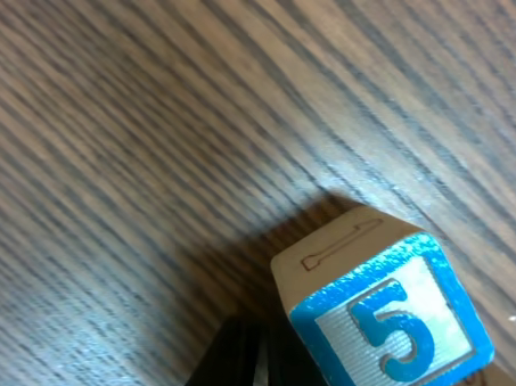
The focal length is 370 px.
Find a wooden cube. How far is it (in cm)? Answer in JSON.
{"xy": [383, 318], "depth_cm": 7.2}
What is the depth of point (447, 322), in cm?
7.3
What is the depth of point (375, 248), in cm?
7.3
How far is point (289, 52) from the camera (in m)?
0.088
